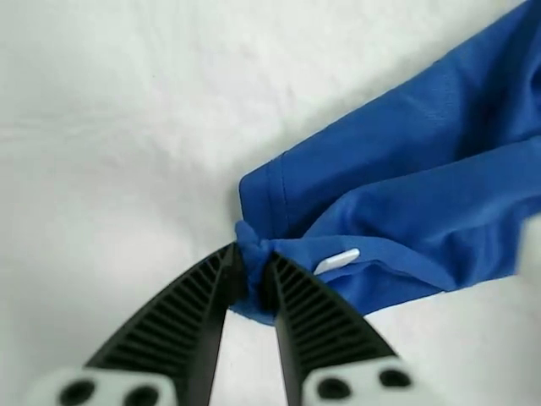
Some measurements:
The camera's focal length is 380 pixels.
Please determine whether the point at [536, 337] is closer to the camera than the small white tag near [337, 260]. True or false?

False.

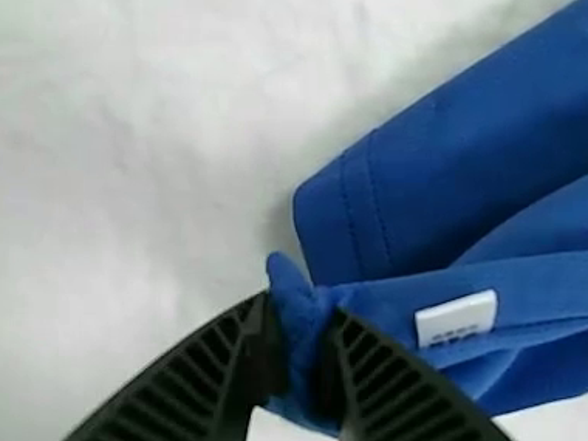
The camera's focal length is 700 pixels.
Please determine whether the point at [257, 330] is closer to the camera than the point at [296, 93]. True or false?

True.

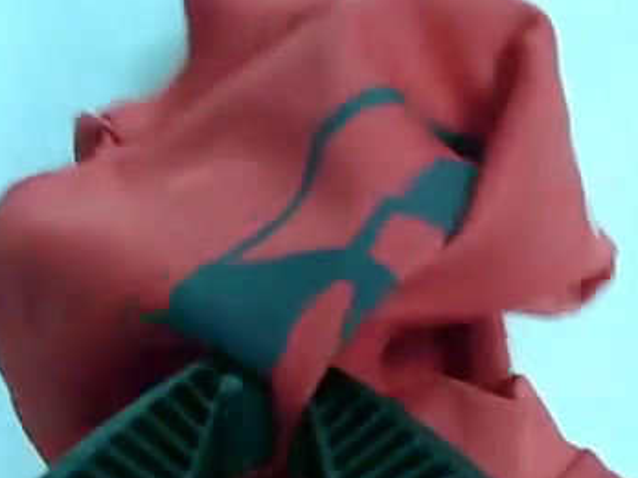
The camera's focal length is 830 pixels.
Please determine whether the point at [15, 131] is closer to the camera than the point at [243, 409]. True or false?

False.

